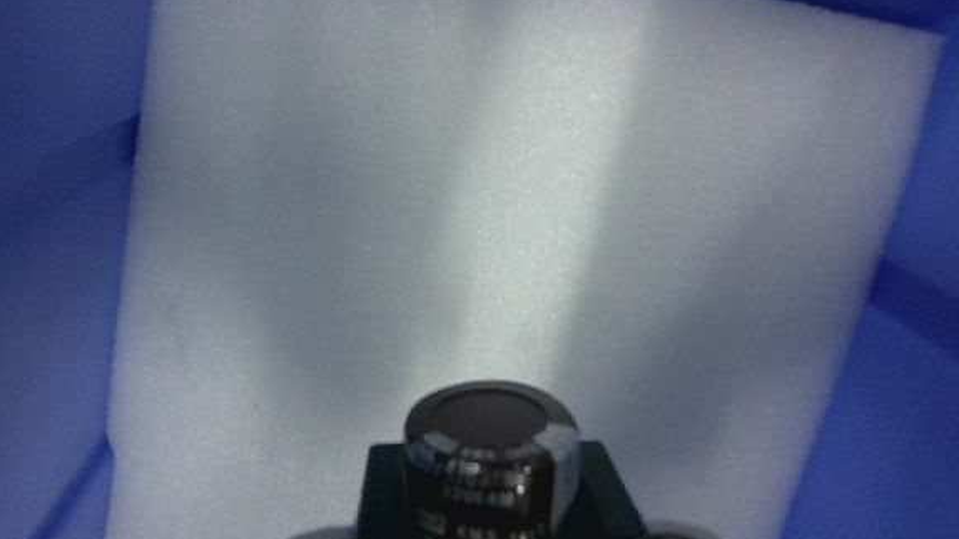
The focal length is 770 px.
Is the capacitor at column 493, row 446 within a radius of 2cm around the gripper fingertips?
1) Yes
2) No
2) No
